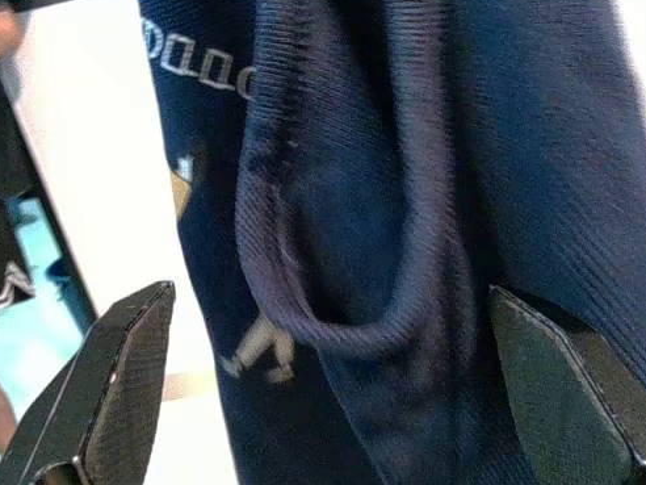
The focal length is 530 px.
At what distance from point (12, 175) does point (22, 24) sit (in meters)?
0.267

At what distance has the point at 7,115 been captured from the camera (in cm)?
89.5

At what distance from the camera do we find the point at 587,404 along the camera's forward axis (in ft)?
0.258

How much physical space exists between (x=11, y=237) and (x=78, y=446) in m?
0.998

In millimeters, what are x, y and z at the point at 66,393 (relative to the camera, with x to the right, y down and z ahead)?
(-38, 22, 75)

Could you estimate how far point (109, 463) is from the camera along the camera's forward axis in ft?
0.237

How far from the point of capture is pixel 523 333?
97 millimetres

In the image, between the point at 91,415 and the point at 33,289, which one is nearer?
the point at 91,415

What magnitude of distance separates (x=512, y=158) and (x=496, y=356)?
4.1cm

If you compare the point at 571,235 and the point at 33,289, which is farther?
the point at 33,289

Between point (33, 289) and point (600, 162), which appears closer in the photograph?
point (600, 162)

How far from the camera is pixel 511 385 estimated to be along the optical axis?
0.102 meters

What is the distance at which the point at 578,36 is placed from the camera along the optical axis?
9.2cm

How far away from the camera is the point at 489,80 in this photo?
9.7 centimetres

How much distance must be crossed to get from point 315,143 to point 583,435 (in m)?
0.067

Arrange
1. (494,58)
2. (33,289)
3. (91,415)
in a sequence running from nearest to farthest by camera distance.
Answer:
(91,415)
(494,58)
(33,289)

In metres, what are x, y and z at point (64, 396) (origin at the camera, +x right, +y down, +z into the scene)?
(-0.037, 0.022, 0.074)

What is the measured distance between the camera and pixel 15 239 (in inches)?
36.00

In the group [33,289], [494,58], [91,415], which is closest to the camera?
[91,415]

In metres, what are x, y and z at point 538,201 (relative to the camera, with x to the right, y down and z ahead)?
(0.040, -0.008, 0.101)

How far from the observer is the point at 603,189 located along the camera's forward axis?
0.097 meters

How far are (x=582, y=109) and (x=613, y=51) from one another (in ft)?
0.037
